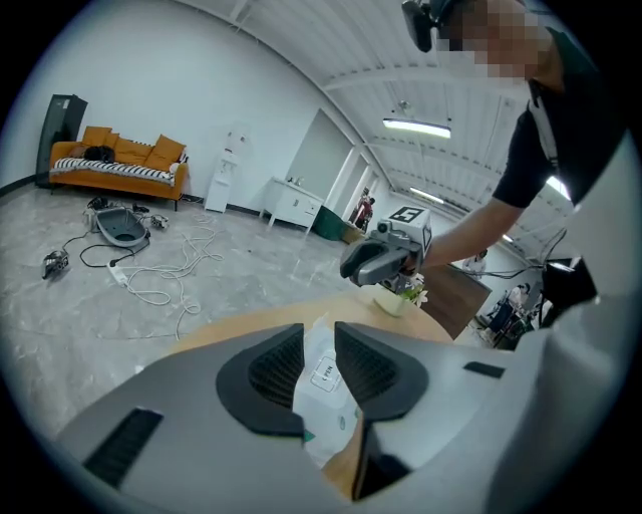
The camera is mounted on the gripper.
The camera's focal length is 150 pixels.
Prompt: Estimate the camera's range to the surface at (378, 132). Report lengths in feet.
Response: 9.5 ft

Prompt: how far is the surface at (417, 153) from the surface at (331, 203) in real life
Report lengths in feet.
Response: 8.1 ft

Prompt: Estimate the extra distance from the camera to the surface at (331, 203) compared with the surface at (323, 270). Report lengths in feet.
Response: 7.3 ft

